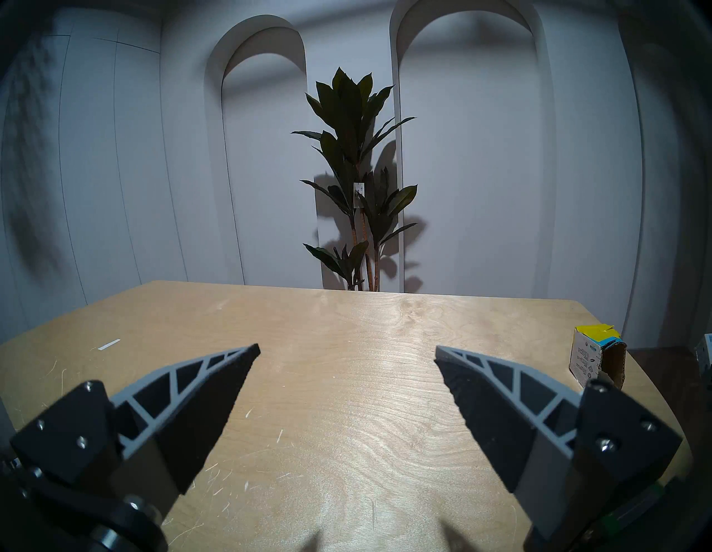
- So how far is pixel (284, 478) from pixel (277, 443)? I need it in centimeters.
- 4.1 centimeters.
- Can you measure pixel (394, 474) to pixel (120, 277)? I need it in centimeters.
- 207.1 centimeters.
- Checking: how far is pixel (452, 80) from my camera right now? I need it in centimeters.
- 136.4 centimeters.
